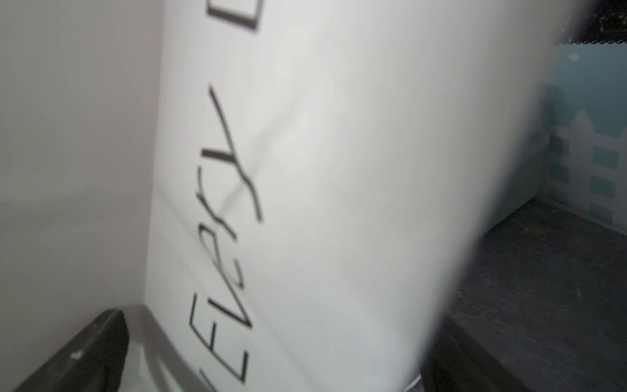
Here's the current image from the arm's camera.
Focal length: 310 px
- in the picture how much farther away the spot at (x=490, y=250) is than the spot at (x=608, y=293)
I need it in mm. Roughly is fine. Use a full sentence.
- Depth-wise, the spot at (x=490, y=250) exceeds the spot at (x=608, y=293) by 95 mm.
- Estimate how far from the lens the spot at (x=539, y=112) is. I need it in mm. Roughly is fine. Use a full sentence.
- The distance between the camera and the spot at (x=539, y=112) comes out to 541 mm.
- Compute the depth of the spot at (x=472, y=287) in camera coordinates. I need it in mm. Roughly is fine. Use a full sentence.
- The distance between the camera and the spot at (x=472, y=287) comes out to 529 mm.
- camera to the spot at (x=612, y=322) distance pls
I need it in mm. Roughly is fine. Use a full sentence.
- The spot at (x=612, y=322) is at a depth of 448 mm.
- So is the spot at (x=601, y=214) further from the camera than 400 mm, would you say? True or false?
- True.
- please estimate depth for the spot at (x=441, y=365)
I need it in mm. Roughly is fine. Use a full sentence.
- The distance between the camera and the spot at (x=441, y=365) comes out to 94 mm.
